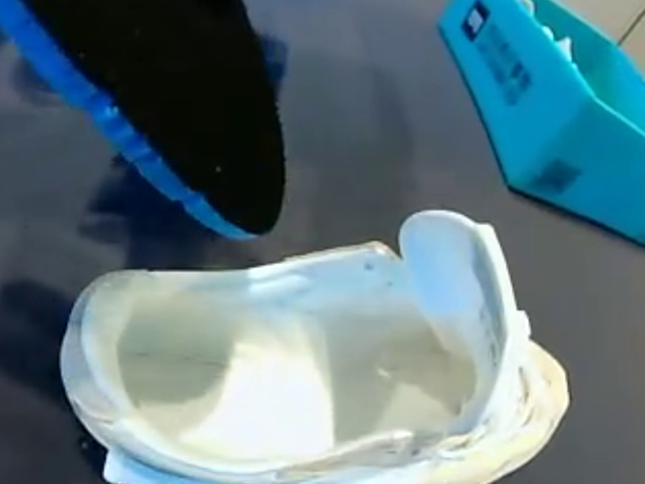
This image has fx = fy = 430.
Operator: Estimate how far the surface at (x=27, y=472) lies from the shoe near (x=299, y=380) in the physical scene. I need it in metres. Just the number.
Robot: 0.162
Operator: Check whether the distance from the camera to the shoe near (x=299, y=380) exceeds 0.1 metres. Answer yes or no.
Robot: Yes
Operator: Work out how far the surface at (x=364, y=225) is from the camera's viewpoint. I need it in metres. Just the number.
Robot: 0.327
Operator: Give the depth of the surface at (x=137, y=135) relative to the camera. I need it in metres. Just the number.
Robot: 0.055
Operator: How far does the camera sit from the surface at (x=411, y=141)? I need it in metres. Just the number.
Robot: 0.406
